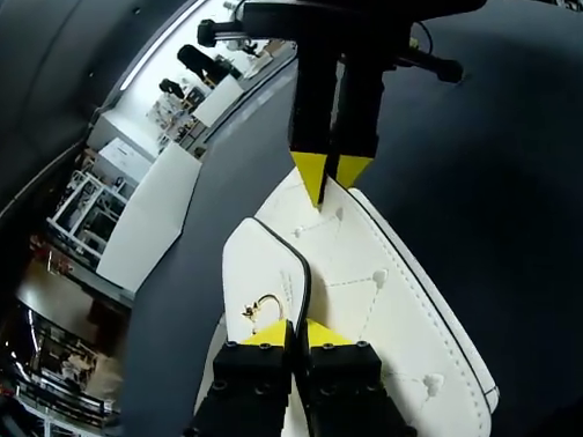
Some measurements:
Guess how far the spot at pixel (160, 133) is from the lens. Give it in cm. 515.1
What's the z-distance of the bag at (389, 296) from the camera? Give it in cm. 9.3
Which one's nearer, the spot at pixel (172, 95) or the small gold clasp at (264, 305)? small gold clasp at (264, 305)
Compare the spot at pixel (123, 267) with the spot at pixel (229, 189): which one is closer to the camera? spot at pixel (229, 189)
